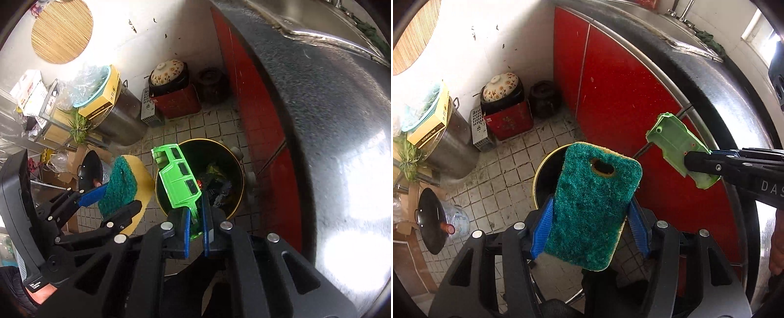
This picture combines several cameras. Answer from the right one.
Q1. The spot at (646, 152) and the green scouring sponge at (592, 205): which of them is farther from the lens? Format: JSON
A1. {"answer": "spot at (646, 152)"}

Q2. The spot at (515, 146) and the spot at (666, 67): which of them is farther from the lens? Format: JSON
A2. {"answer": "spot at (515, 146)"}

Q3. The spot at (619, 218) and the spot at (538, 52): which of them is farther from the lens? Format: JSON
A3. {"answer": "spot at (538, 52)"}

Q4. The spot at (650, 52) and the spot at (677, 193): which of them is farther from the lens? Format: JSON
A4. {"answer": "spot at (677, 193)"}

